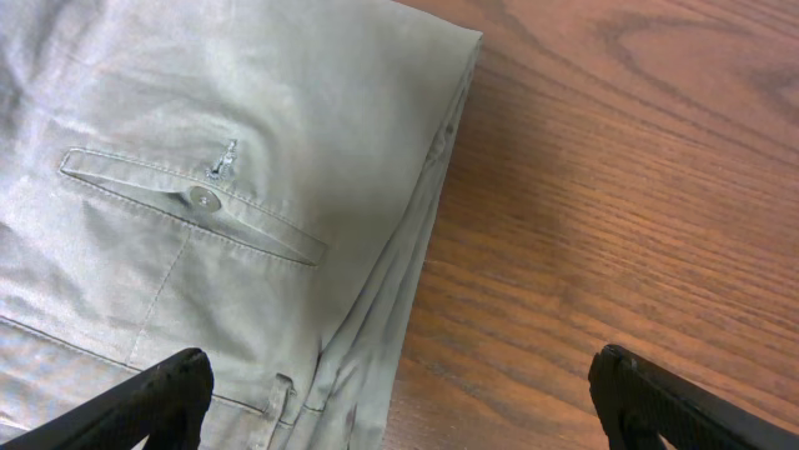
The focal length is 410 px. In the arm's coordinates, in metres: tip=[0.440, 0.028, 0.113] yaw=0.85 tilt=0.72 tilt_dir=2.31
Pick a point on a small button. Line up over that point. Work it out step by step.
Small button: pixel (204, 199)
Where the gripper would land: (378, 350)
Gap right in the picture ~ -0.086 m
Gap up in the picture ~ 0.069 m
Picture right, in the arm's axes = (cos(yaw), sin(yaw)) = (cos(0.85), sin(0.85)) = (0.660, 0.751)
Picture up, in the arm's axes = (-sin(yaw), cos(yaw)) = (-0.751, 0.660)
Move = gap right * picture right + gap up * picture up = -0.086 * (0.660, 0.751) + 0.069 * (-0.751, 0.660) = (-0.109, -0.019) m
New position = tip + move = (0.440, 0.028) + (-0.109, -0.019) = (0.331, 0.009) m
Length of the move = sqrt((-0.109)**2 + (-0.019)**2) = 0.111 m
Lined up before the move (within 0.02 m)? 0.111 >= 0.02, so no
